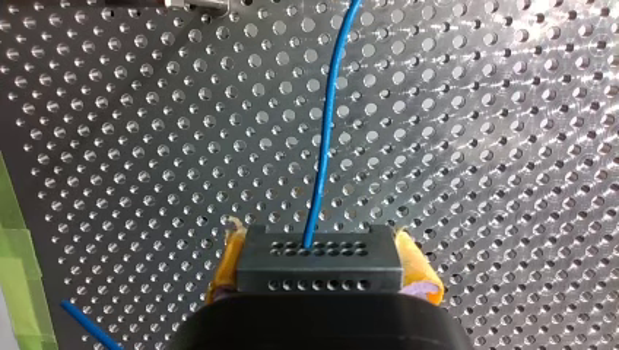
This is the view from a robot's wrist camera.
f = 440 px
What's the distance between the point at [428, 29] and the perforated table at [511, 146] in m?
0.102 m
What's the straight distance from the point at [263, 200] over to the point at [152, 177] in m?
0.089 m
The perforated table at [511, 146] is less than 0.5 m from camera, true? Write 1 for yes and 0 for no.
1
